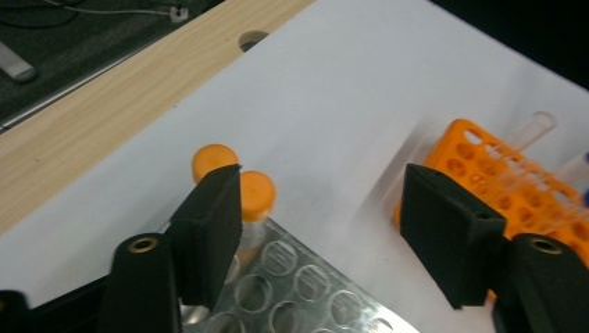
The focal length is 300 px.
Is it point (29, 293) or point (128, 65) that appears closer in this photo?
point (29, 293)

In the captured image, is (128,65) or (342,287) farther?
(128,65)

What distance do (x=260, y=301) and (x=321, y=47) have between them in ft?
1.005

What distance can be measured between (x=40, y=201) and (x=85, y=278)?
89mm

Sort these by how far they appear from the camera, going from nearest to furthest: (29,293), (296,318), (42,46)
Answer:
(296,318) < (29,293) < (42,46)

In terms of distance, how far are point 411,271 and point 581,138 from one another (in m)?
0.308

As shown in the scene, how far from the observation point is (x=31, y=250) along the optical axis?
0.710ft

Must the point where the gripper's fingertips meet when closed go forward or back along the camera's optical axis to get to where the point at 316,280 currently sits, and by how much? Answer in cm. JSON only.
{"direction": "forward", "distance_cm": 5.8}

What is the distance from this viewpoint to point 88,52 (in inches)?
44.08

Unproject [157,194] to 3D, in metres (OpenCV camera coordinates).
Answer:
(-0.114, 0.024, 0.251)

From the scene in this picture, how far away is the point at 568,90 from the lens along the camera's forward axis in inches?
16.29

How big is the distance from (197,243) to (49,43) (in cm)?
144.4

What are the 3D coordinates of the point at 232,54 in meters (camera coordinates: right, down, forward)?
(-0.076, -0.137, 0.368)

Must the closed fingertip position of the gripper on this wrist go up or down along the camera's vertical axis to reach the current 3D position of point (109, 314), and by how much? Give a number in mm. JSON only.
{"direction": "down", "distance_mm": 16}

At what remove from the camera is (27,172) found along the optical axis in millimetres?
261

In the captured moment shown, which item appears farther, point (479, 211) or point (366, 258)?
point (366, 258)

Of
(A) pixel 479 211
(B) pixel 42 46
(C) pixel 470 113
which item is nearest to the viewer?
(A) pixel 479 211

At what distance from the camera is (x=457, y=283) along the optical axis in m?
0.073

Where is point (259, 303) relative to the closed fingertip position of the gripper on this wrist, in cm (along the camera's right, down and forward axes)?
(-2.8, 6.5, 4.7)

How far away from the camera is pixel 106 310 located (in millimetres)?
49

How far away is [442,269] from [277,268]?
10.8cm

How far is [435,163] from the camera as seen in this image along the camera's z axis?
0.257 m

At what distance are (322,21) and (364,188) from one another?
0.237 meters

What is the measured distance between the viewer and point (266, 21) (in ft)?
1.333

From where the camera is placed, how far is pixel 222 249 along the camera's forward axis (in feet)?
0.259

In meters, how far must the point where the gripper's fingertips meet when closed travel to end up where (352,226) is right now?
0.168

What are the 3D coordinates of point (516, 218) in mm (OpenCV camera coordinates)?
(182, 43, 246)
